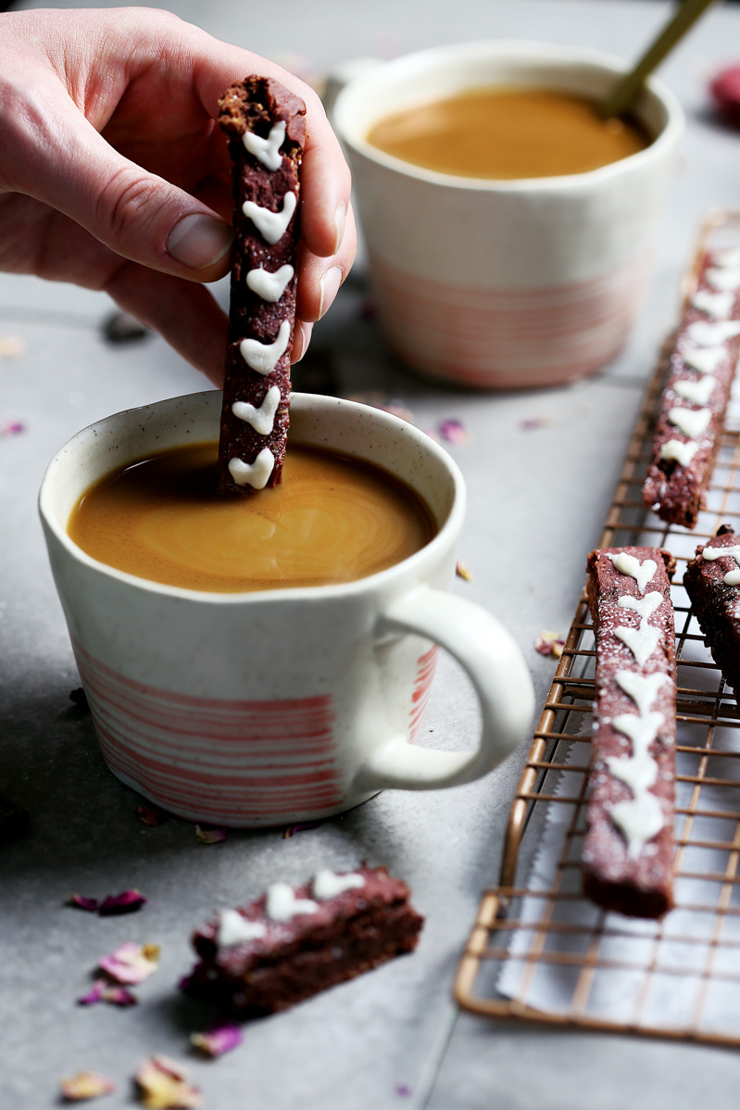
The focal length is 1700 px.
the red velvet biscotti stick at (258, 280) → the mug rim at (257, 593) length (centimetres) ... 7.9
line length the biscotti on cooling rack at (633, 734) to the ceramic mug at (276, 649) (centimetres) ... 8.1
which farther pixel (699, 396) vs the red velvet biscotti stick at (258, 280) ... pixel (699, 396)
